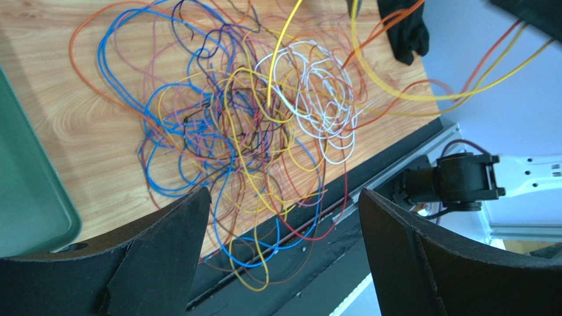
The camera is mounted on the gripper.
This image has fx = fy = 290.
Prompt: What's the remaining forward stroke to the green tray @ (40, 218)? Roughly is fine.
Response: 1in along the approach axis.

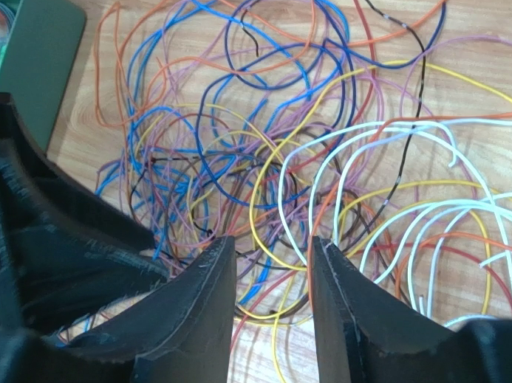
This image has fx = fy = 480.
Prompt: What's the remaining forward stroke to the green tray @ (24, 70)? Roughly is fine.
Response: 8in along the approach axis.

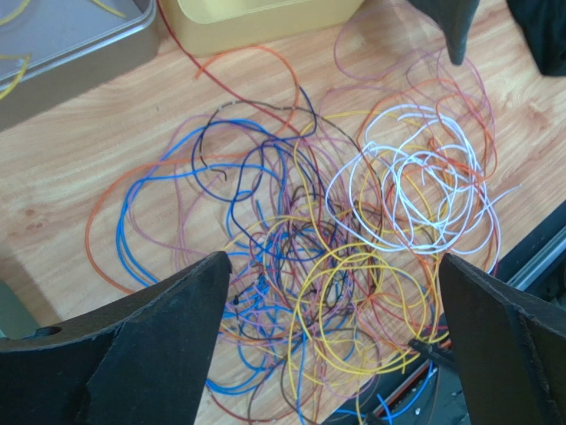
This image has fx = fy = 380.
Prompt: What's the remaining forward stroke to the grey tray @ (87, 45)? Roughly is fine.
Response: 7in along the approach axis.

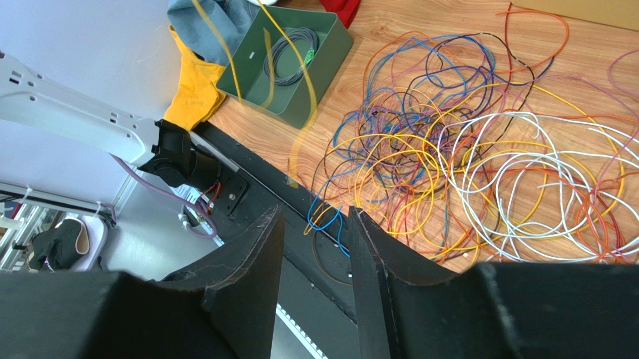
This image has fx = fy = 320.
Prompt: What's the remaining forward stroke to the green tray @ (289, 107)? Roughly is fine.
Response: 12in along the approach axis.

